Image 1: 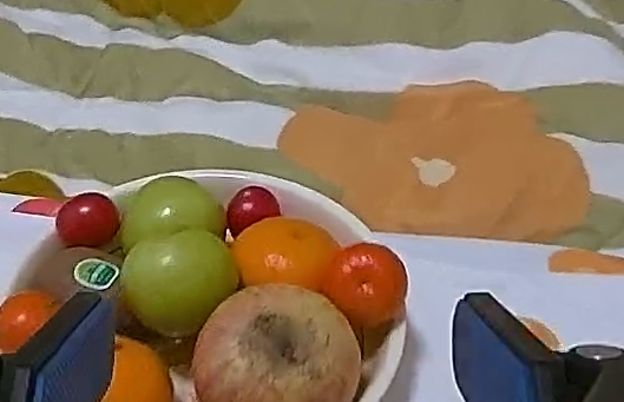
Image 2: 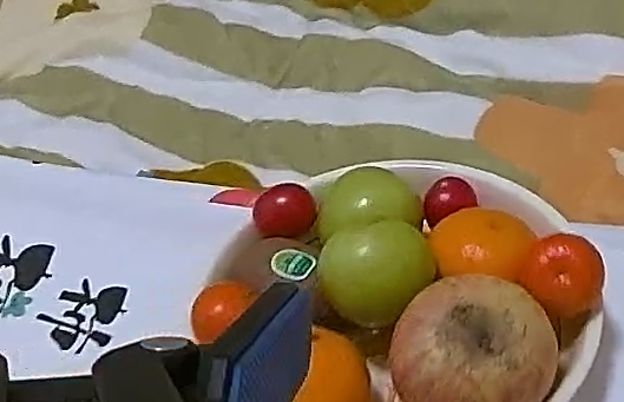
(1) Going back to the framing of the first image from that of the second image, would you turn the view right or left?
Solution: right
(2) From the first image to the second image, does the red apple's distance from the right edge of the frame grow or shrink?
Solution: shrink
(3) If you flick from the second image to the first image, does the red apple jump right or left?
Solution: left
